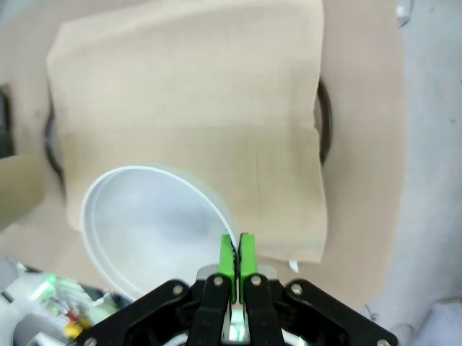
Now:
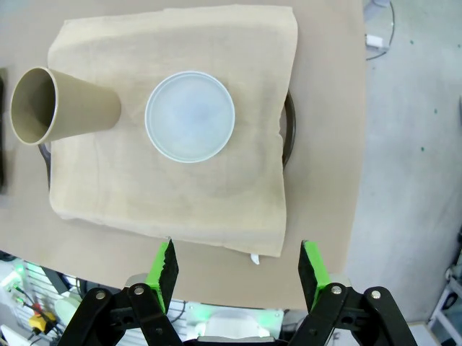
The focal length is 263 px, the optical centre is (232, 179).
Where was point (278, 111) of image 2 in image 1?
[310, 101]
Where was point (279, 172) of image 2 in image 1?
[317, 171]
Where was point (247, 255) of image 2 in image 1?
[286, 263]
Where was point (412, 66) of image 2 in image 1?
[436, 34]
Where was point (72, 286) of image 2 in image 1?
[106, 292]
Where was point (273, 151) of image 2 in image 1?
[308, 146]
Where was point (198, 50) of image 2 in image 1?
[210, 37]
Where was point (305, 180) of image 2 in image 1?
[345, 176]
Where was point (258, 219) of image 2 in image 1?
[296, 224]
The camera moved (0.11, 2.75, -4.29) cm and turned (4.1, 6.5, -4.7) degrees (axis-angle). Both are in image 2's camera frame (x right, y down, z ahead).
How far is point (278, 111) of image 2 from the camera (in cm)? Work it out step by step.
In image 1: (310, 101)
Lens distortion: too large to triangulate
Estimated depth ~ 33.1 cm
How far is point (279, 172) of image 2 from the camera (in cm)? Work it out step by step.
In image 1: (317, 171)
Lens distortion: small
Corrected for the turn = (317, 171) rotated by (-4.1, -6.5, 4.7) degrees = (285, 195)
Disparity in y = 195 - 172 = 23 px
Pixels from centre = 195 - 179 = 16 px
Depth = (focal length * move down - pixels from centre * move ahead) / disparity = (263 * 2.75 - 16 * (-4.29)) / 23 = (723.25 - (-68.64)) / 23 = 791.89 / 23 = 34.4 cm
